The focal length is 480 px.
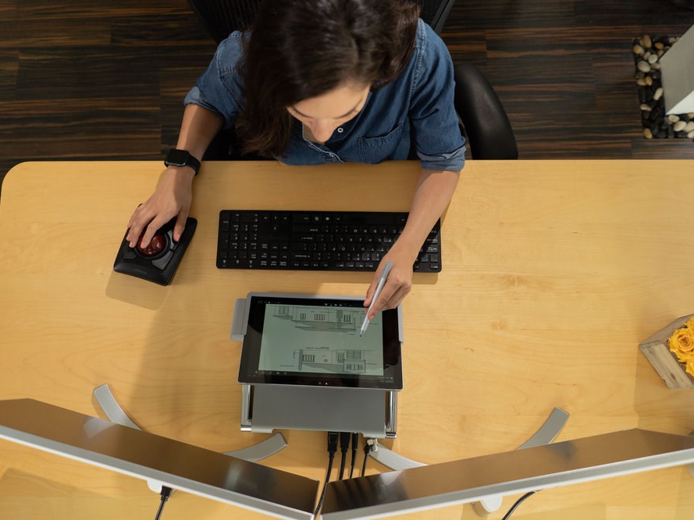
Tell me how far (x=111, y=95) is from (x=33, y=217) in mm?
996

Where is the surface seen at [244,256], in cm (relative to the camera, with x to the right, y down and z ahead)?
(-22, -1, 102)

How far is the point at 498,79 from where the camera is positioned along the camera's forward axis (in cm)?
185

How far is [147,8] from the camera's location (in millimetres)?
1902

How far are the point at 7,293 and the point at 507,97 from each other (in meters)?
1.71

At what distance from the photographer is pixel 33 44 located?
1884 mm

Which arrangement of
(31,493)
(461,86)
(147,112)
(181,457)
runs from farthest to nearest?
(147,112) > (461,86) > (31,493) > (181,457)

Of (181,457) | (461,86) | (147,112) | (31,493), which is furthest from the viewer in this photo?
(147,112)

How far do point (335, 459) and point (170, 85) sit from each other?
1.55 metres

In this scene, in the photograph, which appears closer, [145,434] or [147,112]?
[145,434]

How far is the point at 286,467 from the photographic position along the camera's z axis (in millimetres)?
935

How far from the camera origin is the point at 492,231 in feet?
3.41

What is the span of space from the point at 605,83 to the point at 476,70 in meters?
0.98

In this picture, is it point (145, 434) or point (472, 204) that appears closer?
point (145, 434)

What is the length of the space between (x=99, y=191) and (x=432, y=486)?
90 cm

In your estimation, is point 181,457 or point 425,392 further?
point 425,392

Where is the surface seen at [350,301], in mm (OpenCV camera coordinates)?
(5, 79, 926)

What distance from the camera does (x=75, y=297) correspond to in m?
1.01

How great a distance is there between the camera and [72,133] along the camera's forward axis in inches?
71.8

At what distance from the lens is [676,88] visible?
174 centimetres

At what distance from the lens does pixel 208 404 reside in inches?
38.1

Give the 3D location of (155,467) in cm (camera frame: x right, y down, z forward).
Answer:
(-25, 27, 62)

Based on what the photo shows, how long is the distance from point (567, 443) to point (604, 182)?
1.94 ft
